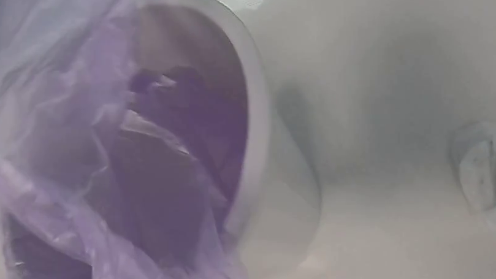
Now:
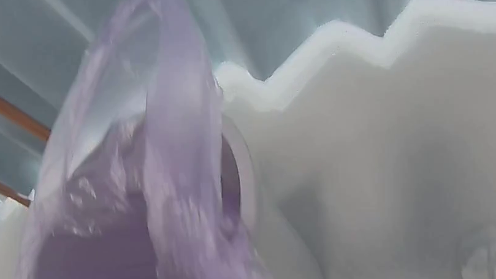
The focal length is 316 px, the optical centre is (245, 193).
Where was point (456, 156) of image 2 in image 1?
[446, 52]
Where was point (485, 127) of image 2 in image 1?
[475, 25]
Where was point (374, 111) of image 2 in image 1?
[358, 5]
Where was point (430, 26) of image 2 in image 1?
out of view
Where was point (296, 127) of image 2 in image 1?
[274, 24]
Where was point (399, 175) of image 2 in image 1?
[388, 71]
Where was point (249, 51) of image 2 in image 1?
out of view
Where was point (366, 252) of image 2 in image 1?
[357, 150]
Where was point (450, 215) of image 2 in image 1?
[441, 111]
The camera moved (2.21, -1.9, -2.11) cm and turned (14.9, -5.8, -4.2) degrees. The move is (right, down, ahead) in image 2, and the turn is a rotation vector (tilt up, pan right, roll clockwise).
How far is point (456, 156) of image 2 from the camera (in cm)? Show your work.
In image 1: (446, 52)
Lens distortion: too large to triangulate
Depth ~ 35.3 cm
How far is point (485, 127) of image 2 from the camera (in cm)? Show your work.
In image 1: (475, 25)
Lens distortion: too large to triangulate
Depth ~ 34.7 cm
